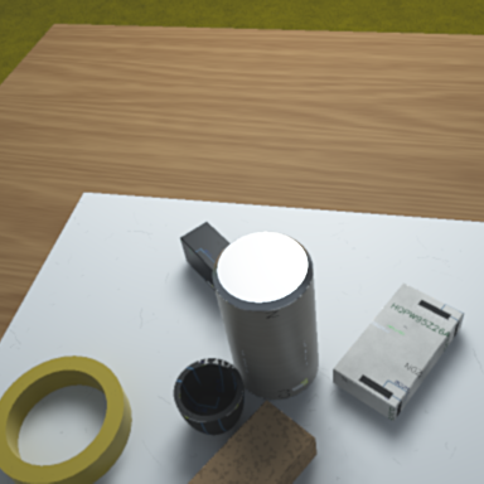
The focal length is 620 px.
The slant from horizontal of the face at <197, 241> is 1°.
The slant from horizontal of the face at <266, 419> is 0°.
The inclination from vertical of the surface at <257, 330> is 0°.
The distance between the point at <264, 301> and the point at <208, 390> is 4.8 in.
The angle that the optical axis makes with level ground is 47°.
